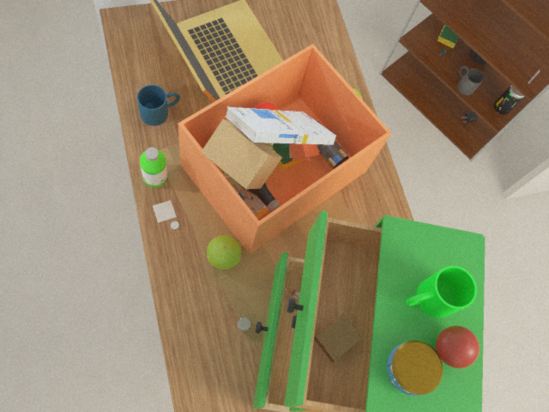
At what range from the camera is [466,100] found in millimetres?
2298

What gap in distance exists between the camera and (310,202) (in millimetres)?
1400

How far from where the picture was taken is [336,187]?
4.813 ft

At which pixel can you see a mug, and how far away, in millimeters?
[153,101], 1548 millimeters

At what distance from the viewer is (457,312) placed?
3.266 feet

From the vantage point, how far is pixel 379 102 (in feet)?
8.348

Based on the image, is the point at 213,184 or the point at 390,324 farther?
the point at 213,184

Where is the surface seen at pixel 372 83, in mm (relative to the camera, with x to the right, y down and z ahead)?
(442, -550, 2576)

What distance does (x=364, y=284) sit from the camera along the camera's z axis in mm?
1137

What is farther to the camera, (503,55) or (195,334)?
(503,55)

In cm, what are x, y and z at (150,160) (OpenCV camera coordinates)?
(-29.3, -10.7, 135.5)

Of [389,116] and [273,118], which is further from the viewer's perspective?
[389,116]

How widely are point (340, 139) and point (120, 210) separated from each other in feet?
3.383

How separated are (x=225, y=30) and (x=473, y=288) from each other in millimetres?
1068

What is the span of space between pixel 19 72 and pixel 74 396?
1.322 m

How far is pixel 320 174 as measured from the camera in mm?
1535

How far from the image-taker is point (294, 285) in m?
1.410

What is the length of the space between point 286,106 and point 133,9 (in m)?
0.529

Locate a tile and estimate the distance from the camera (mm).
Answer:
(164, 211), 1443 mm
